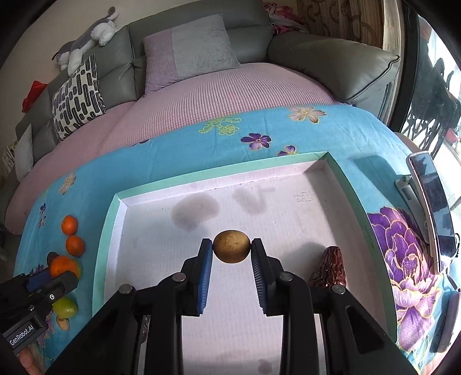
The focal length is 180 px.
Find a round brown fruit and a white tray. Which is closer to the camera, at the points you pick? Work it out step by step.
Round brown fruit: pixel (231, 245), depth ≈ 11.3 cm
White tray: pixel (296, 206), depth ≈ 18.7 cm
Depths: 11.3 < 18.7
Closer to the camera: round brown fruit
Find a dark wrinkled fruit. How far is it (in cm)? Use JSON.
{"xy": [330, 274], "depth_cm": 11.5}
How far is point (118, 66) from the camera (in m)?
0.628
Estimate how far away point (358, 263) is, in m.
0.134
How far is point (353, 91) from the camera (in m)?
0.313
